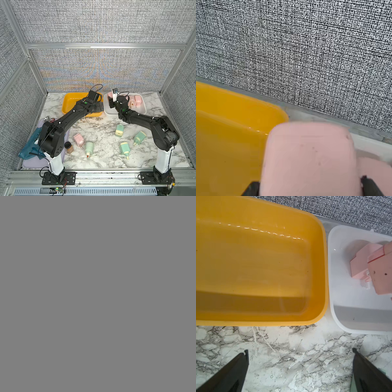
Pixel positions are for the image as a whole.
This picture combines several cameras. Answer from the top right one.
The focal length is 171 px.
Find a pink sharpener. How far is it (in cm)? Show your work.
Pixel: (306, 148)
Edges: (260, 187), (361, 187)
Span in pixels = 361 − 260 = 101 px
Physical span ≈ 4.7 cm
Distance = focal length × physical span ÷ span in pixels = 171 × 4.7 ÷ 101 = 8.0 cm
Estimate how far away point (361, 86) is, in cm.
39.2
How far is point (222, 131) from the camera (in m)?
0.364
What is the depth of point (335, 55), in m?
0.375
